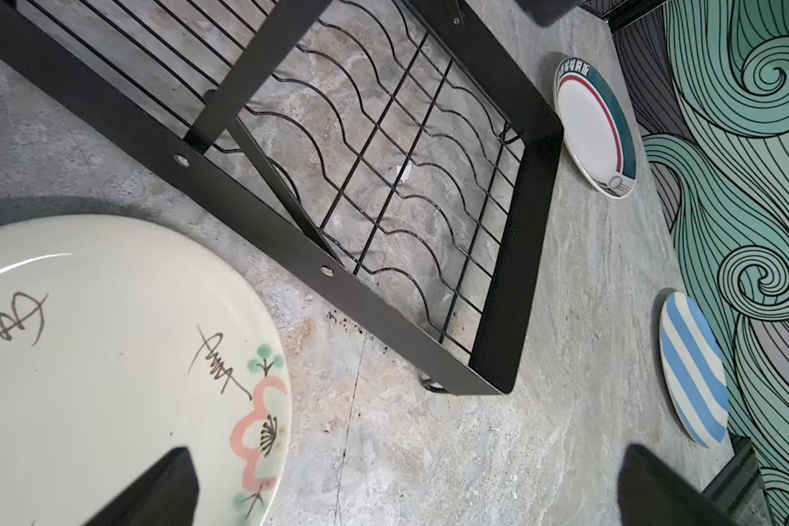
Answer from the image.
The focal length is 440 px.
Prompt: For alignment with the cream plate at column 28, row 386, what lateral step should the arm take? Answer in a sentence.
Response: The left-right offset of the cream plate at column 28, row 386 with respect to the end effector is 17.7 cm left.

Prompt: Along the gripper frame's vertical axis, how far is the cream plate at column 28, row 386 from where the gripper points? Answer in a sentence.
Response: The TCP, moving up or down in the gripper's frame to center on the cream plate at column 28, row 386, needs to go 7.3 cm down.

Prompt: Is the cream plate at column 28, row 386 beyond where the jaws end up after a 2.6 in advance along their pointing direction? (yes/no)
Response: yes

